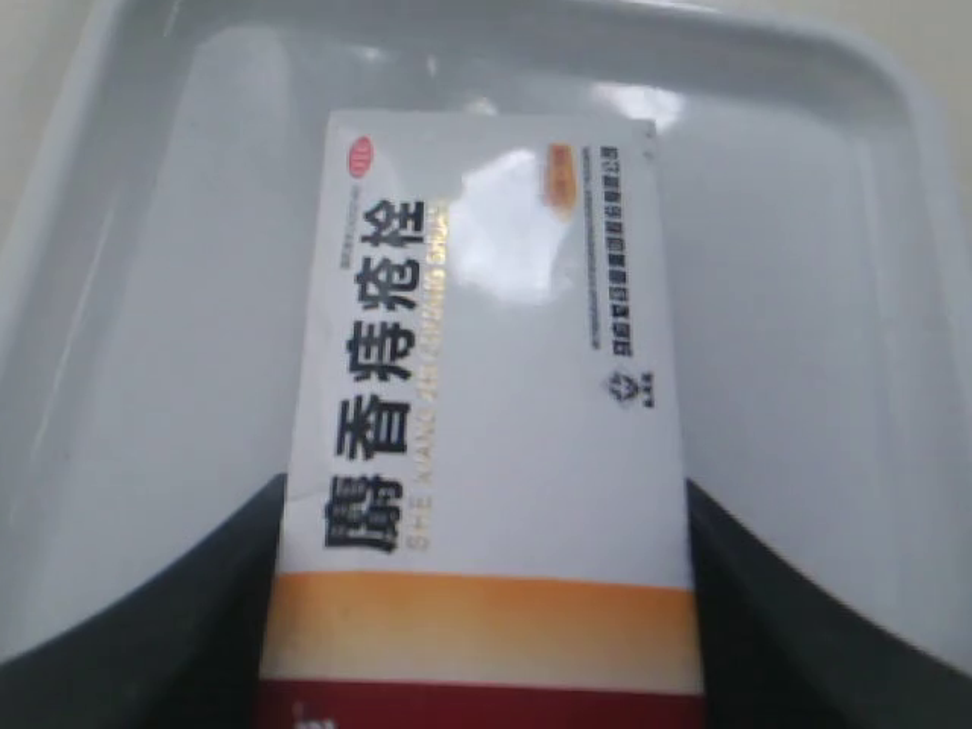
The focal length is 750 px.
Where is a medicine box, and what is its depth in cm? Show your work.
Location: (486, 395)
Edges: (296, 419), (678, 419)
Apparent size = 678 - 296 = 382 px
Real size ~ 5.1 cm
Depth = focal length * real size / apparent size = 750 * 5.1 / 382 = 10.0 cm
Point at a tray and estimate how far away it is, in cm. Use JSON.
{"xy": [851, 304], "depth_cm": 16.6}
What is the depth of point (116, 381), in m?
0.141
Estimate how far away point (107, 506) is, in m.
0.133
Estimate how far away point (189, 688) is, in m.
0.070
